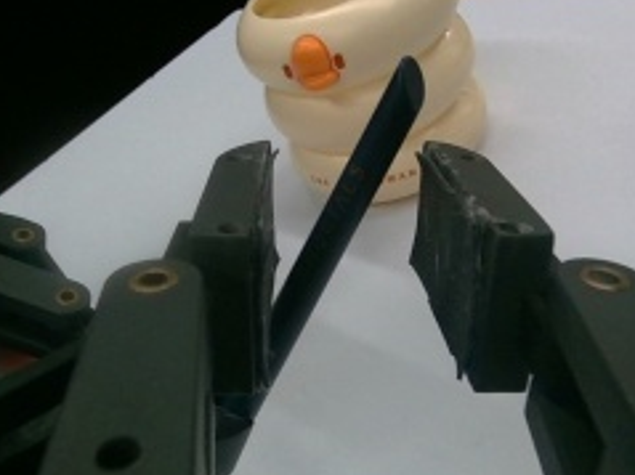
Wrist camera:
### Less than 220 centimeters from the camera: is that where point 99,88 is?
yes

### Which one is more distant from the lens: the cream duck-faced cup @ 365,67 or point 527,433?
cream duck-faced cup @ 365,67

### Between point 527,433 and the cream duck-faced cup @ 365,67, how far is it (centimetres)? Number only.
14.4

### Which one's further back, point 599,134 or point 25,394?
point 599,134

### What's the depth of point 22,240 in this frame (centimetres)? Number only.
13.8

